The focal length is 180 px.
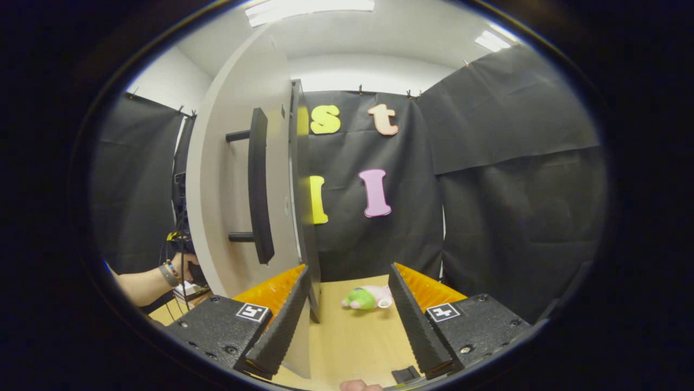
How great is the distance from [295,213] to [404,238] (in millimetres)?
671

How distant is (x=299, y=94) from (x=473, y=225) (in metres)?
0.955

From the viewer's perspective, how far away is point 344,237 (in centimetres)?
83.5

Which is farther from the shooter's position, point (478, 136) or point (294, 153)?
point (478, 136)

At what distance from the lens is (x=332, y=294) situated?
0.618 meters

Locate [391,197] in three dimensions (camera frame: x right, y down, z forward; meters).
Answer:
(0.223, -0.012, 0.867)

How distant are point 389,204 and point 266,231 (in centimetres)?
79.7

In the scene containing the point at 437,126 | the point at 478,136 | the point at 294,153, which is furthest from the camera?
the point at 437,126

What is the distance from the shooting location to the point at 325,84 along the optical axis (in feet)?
2.958

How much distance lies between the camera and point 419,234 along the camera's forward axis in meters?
0.873

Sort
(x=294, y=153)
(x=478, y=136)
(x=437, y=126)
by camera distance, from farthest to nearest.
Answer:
1. (x=437, y=126)
2. (x=478, y=136)
3. (x=294, y=153)

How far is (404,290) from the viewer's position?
94mm

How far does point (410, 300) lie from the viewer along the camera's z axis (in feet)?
0.264

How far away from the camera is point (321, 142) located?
2.797 ft

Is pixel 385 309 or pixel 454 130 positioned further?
pixel 454 130

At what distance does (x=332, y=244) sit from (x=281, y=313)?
78.3 cm

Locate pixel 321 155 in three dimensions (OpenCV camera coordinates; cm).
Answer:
(-13.4, -25.3, 84.9)

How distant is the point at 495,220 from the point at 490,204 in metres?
0.085

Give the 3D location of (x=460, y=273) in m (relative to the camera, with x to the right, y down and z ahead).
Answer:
(0.634, 0.475, 0.751)

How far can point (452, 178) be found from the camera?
0.794 metres

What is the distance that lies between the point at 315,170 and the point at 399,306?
81.0 centimetres

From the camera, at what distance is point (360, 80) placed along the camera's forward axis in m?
0.926
